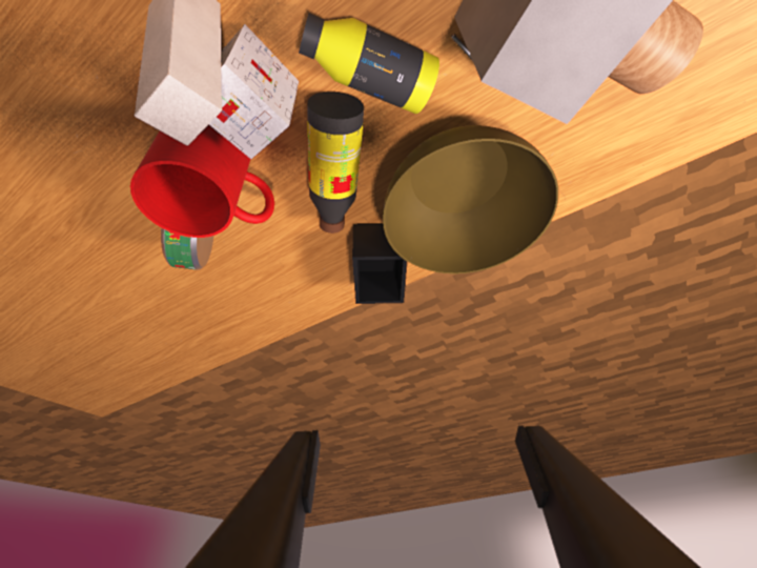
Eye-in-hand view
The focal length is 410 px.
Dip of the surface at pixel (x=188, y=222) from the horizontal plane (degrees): 90°
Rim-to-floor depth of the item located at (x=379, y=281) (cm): 5 centimetres
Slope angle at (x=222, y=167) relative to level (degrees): 90°
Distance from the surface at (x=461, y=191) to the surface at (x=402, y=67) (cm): 18 centimetres
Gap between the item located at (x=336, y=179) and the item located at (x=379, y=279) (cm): 2 centimetres
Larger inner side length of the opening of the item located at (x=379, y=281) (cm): 8 centimetres
